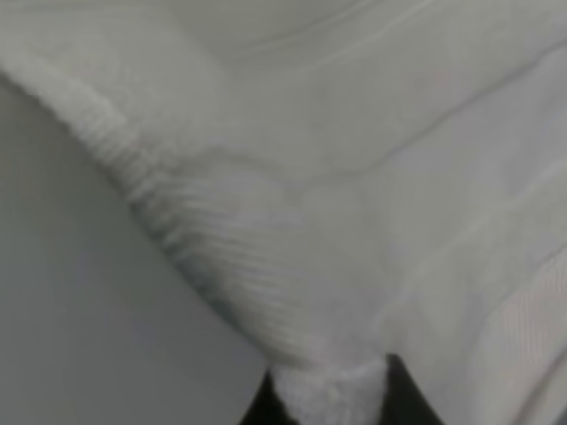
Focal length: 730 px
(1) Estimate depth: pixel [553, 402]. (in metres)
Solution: 0.228 m
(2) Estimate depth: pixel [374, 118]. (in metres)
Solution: 0.218 m
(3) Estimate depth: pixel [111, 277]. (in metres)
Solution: 0.225 m
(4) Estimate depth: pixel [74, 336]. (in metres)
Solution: 0.228 m
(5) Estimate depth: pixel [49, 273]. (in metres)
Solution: 0.225 m
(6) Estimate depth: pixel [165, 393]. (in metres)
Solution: 0.231 m
